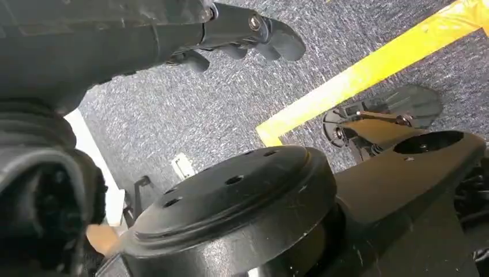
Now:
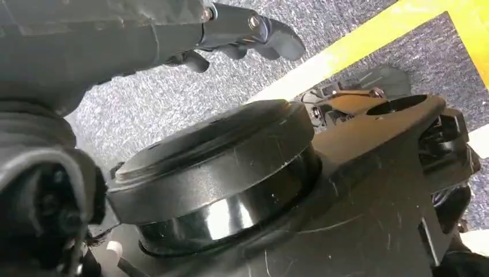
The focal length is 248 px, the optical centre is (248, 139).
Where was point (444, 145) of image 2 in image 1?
[485, 193]
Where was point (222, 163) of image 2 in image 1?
[237, 238]
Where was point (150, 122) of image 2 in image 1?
[173, 137]
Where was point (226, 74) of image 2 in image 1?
[248, 93]
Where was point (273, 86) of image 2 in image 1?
[295, 105]
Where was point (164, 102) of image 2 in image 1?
[186, 119]
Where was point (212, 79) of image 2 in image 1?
[233, 98]
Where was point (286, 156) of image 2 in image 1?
[306, 225]
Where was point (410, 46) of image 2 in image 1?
[440, 64]
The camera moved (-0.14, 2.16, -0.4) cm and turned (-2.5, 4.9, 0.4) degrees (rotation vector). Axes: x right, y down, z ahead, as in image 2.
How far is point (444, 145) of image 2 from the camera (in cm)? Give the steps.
In image 1: (485, 193)
Lens distortion: small
Without the rotation = (485, 193) rotated by (2.5, -4.9, -0.4) degrees = (446, 177)
Disparity in y = 177 − 145 = 32 px
Pixels from centre = 177 − 139 = 38 px
Depth = (focal length × move down − pixels from centre × move ahead) ÷ disparity = (248 × 2.16 − 38 × (-0.4)) ÷ 32 = (535.68 − (-15.2)) ÷ 32 = 550.88 ÷ 32 = 17.2 cm
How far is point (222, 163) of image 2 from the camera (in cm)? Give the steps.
In image 1: (237, 238)
Lens distortion: small
Without the rotation = (237, 238) rotated by (2.5, -4.9, -0.4) degrees = (217, 226)
Disparity in y = 226 − 163 = 63 px
Pixels from centre = 226 − 139 = 87 px
Depth = (focal length × move down − pixels from centre × move ahead) ÷ disparity = (248 × 2.16 − 87 × (-0.4)) ÷ 63 = (535.68 − (-34.8)) ÷ 63 = 570.48 ÷ 63 = 9.1 cm
